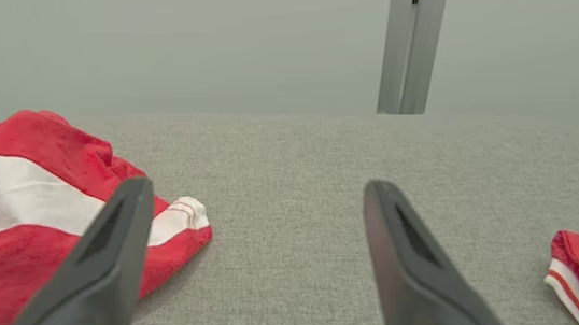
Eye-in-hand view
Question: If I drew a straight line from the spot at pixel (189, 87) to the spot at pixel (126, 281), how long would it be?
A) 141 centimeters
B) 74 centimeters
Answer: B)

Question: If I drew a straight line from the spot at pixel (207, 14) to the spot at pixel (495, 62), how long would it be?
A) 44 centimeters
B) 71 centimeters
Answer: A)

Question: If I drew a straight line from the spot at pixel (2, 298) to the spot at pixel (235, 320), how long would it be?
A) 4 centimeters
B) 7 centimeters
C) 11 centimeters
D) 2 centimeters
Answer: C)

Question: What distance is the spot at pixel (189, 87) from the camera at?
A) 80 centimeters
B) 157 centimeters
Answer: A)

